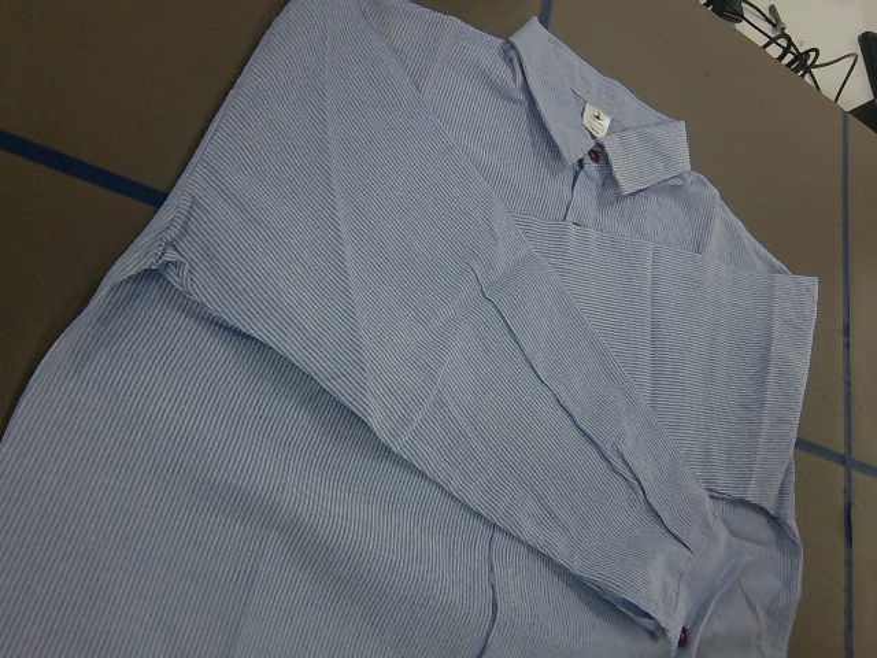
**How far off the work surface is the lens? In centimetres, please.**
It's 35.1 centimeters up.

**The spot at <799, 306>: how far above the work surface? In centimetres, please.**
Its height is 1.5 centimeters.

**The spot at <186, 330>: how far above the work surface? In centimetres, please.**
It's 0.0 centimeters up.

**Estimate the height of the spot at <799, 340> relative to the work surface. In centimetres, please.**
It's 1.6 centimeters up.

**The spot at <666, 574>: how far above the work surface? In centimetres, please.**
It's 2.1 centimeters up.

